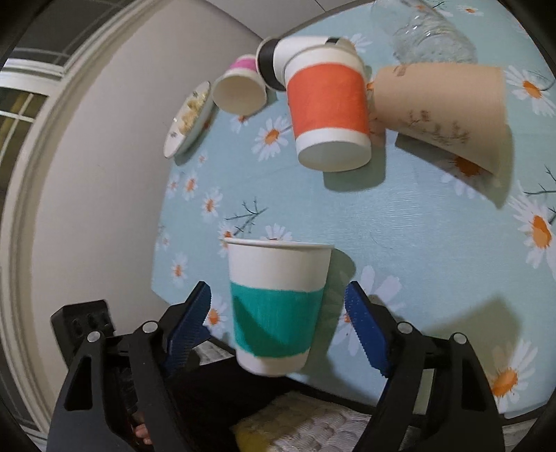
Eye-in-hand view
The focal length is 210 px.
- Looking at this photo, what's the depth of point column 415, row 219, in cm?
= 12.1
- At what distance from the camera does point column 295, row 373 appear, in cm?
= 15.6
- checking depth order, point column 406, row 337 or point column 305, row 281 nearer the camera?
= point column 406, row 337
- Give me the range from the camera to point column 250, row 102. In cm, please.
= 25.5
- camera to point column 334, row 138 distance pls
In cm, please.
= 11.7
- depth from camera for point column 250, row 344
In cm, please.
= 12.1
